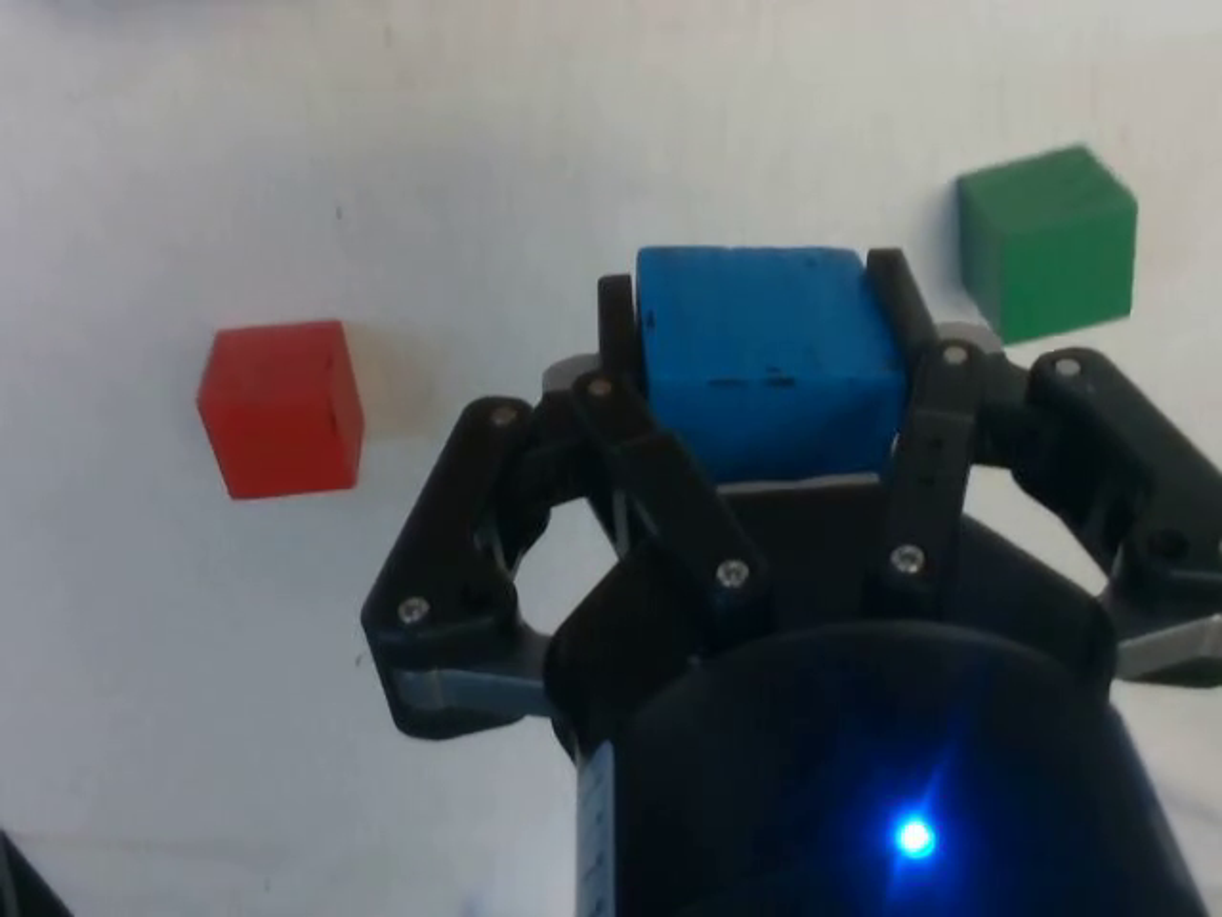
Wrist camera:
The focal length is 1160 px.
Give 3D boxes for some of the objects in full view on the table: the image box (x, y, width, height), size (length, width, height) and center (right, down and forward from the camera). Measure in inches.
- green cube: [959, 147, 179, 197], [2.1, 2.1, 1.8], [6.4, -3.3, 17.7] in
- red cube: [197, 321, 168, 178], [2.0, 2.0, 2.1], [-5.0, -0.8, 18.2] in

